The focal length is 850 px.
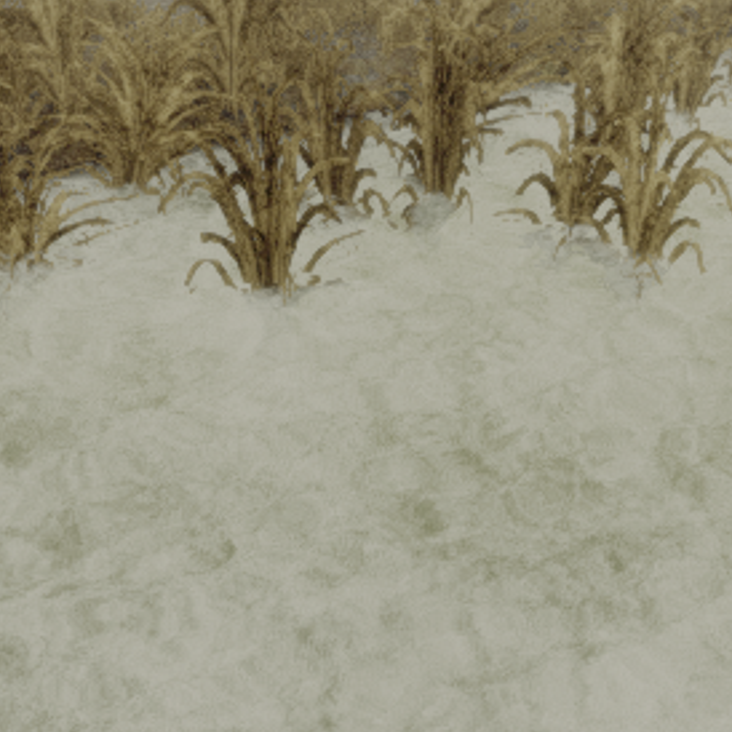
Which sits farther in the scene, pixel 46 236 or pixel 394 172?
pixel 394 172

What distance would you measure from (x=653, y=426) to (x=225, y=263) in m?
2.93

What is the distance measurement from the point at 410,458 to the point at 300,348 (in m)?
1.06

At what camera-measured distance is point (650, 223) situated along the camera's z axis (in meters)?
4.92

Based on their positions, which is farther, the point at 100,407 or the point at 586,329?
the point at 586,329

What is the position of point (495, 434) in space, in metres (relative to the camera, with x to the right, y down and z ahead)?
(0.74, 0.35, 4.85)

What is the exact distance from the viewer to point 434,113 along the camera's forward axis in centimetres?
515

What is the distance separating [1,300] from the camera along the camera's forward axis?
528cm

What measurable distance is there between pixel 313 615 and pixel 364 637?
9.9 inches

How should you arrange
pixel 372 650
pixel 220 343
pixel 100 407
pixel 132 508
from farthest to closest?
1. pixel 220 343
2. pixel 100 407
3. pixel 132 508
4. pixel 372 650

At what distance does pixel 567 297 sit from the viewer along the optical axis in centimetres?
566

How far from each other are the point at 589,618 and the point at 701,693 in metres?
0.56

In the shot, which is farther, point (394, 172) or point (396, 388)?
point (394, 172)

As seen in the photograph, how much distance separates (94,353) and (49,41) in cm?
193

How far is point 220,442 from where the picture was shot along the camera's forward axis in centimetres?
488

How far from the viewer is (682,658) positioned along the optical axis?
3.92m

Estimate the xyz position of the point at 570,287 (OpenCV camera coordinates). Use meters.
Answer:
(1.40, -0.54, 5.67)

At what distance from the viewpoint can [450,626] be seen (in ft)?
13.4

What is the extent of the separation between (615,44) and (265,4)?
235cm

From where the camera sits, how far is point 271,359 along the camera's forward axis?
5312 millimetres

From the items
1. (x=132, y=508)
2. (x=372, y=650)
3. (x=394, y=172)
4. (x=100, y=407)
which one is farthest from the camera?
(x=394, y=172)

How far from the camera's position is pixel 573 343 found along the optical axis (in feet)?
17.5

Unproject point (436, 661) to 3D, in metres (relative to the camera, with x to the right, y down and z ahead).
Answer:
(0.34, 1.22, 3.99)
